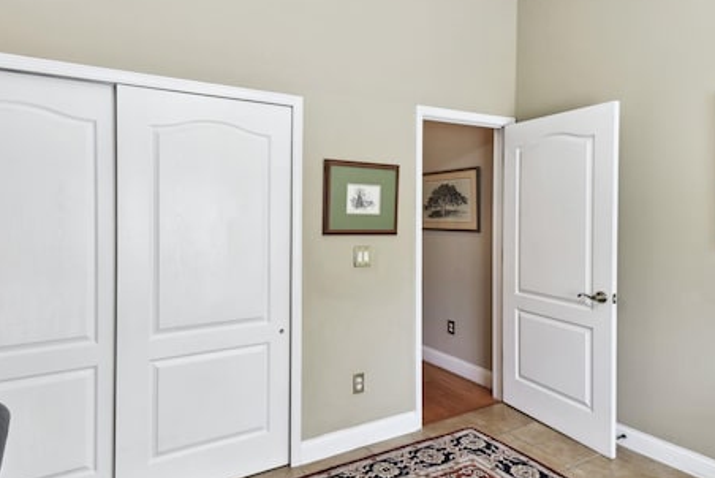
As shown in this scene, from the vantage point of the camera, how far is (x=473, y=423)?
3.19 m

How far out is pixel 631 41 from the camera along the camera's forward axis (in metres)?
2.77

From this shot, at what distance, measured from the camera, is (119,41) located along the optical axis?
6.57 feet

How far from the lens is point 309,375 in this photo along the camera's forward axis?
2.64 metres

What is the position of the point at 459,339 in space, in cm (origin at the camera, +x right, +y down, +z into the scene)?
(86, 85, 408)

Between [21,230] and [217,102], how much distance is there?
1039mm

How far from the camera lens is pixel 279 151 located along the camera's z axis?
242 centimetres

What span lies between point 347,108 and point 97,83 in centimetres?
131

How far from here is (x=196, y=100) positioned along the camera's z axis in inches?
85.5

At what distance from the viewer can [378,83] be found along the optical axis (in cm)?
277

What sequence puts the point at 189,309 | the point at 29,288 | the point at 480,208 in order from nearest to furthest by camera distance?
the point at 29,288 < the point at 189,309 < the point at 480,208

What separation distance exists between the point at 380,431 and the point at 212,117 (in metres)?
2.09

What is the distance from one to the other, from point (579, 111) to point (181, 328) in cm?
254

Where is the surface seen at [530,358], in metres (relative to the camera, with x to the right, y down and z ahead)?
(1.15, 0.79, 3.25)

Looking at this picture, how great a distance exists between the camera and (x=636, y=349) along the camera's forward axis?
9.48ft

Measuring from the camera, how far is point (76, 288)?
6.50 ft

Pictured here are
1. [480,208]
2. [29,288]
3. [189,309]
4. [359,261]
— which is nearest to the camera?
[29,288]

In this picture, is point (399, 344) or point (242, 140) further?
point (399, 344)

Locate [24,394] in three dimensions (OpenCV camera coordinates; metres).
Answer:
(-1.42, 0.66, 1.90)

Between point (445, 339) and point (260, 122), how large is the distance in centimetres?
274

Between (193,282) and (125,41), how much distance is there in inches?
46.5

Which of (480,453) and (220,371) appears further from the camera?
(480,453)

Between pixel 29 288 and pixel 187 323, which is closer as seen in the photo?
pixel 29 288
